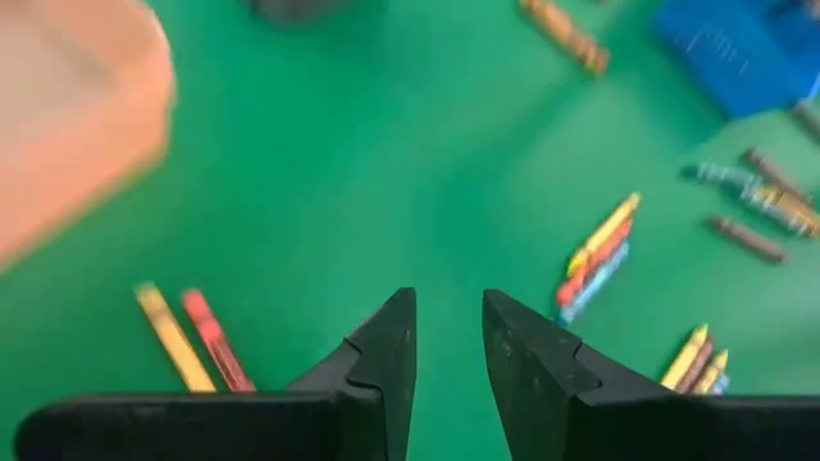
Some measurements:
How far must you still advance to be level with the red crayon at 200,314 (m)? 0.064 metres forward.
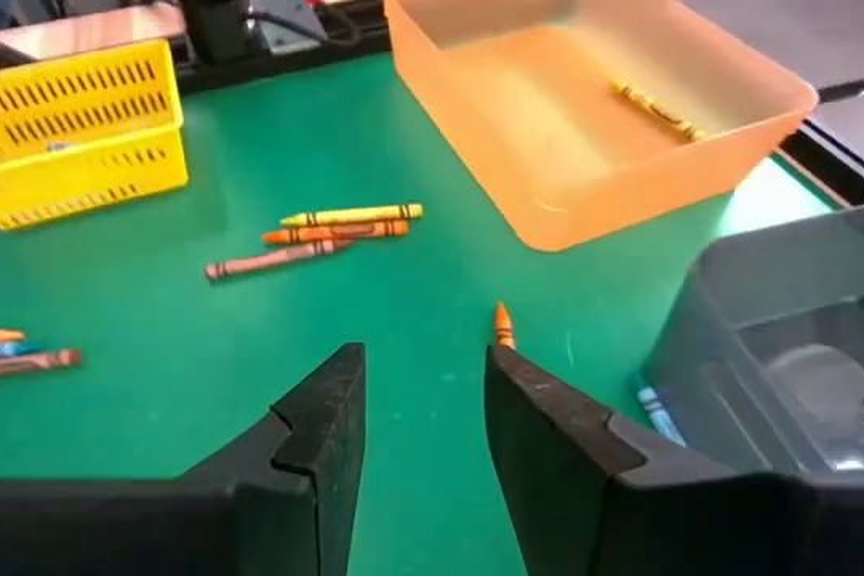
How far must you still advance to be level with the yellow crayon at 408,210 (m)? 0.240 metres forward.
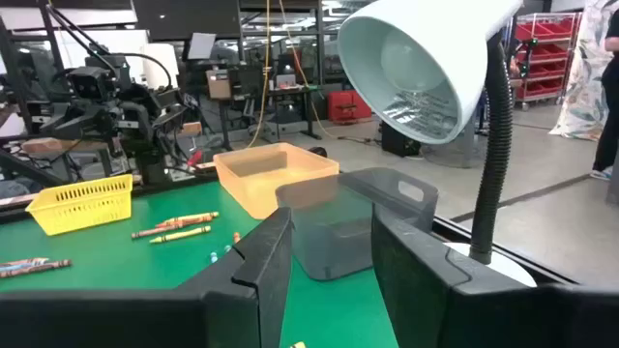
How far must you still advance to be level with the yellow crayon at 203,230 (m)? 0.340 metres forward.
